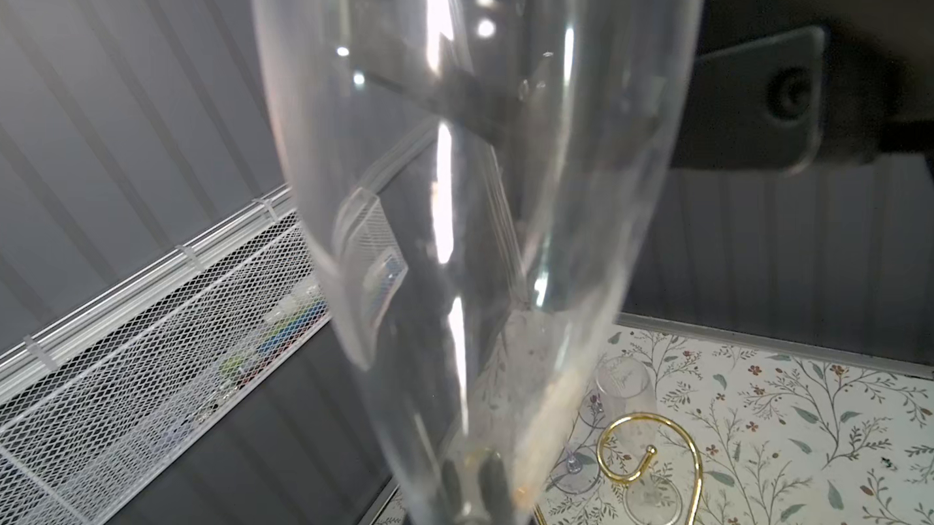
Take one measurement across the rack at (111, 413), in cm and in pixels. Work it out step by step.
Physical size ≈ 16.1 cm
Edges: (54, 328), (154, 477)
Size in pixels = sqrt((154 - 54)^2 + (477 - 328)^2) = 179 px
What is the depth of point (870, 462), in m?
0.51
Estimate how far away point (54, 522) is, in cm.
32.8
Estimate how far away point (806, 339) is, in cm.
69.8
